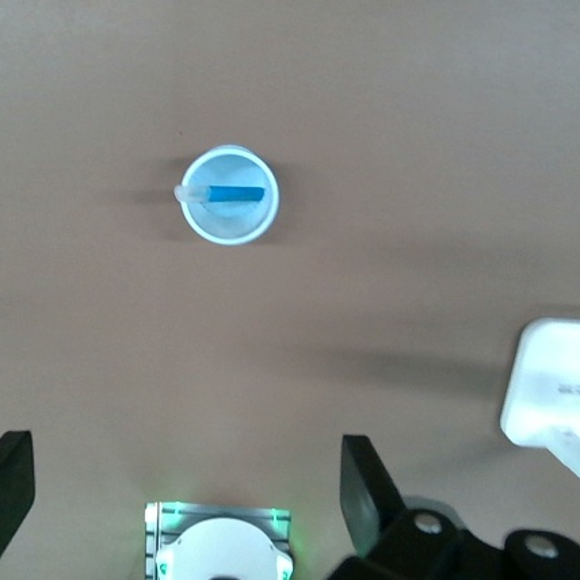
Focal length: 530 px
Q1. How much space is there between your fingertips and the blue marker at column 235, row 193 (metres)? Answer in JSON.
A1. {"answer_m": 0.386}

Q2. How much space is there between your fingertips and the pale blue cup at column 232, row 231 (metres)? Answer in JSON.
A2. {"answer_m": 0.372}

